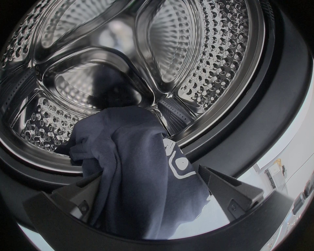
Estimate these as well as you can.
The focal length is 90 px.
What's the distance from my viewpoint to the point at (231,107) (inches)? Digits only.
3.5
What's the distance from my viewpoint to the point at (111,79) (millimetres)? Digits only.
216
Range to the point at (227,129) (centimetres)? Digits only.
9.1
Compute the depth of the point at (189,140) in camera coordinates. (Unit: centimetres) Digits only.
11.5
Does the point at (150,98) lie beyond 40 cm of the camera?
No.
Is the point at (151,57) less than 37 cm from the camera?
Yes.
